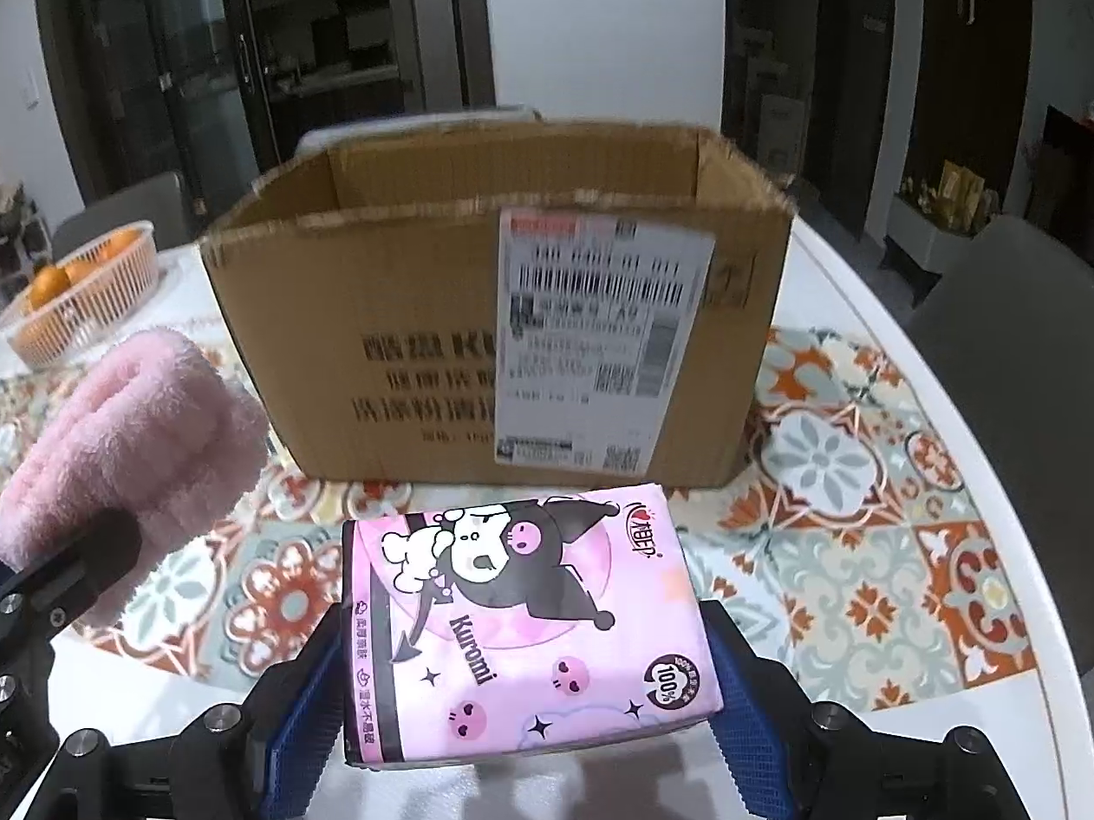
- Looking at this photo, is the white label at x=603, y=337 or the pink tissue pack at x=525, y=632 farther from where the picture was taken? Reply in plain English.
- From the camera's viewpoint, the farther of the white label at x=603, y=337 and the pink tissue pack at x=525, y=632 is the white label.
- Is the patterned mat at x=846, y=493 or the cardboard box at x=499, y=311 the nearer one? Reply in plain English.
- Comparing how far the patterned mat at x=846, y=493 and the cardboard box at x=499, y=311 are from the camera, the nearer is the cardboard box.
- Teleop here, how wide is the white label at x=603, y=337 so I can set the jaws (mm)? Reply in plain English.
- The width across the white label at x=603, y=337 works out to 73 mm.
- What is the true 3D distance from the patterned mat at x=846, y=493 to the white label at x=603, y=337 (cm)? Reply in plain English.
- The actual distance between the patterned mat at x=846, y=493 and the white label at x=603, y=337 is close to 16.7 cm.
